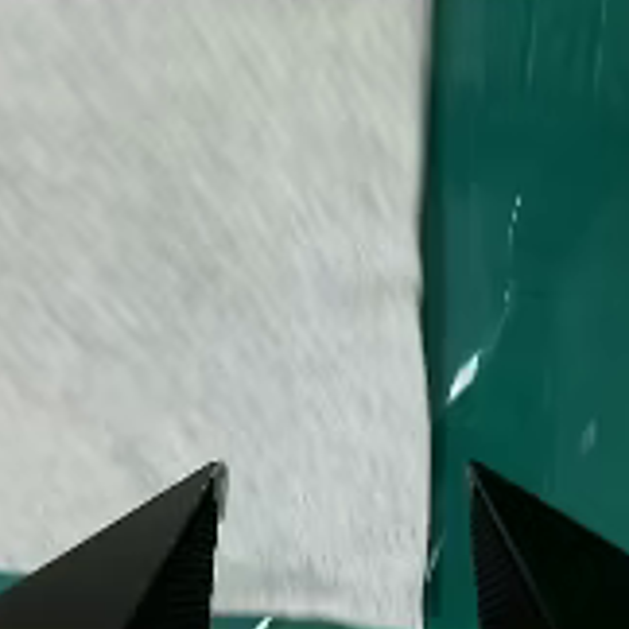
> For the point at (199, 363) and the point at (363, 91), how much farther from the camera is the first?
[1] 3.1 centimetres
[2] 4.4 centimetres
2
> For my depth test, please say which of the point at (335, 145) and the point at (29, 467) is the farther object.
[1] the point at (335, 145)
[2] the point at (29, 467)
2
> Give me the range from the camera to the point at (21, 199).
[1] 98.5 centimetres
[2] 17.7 centimetres
[3] 31.3 centimetres
[4] 55.5 centimetres
3
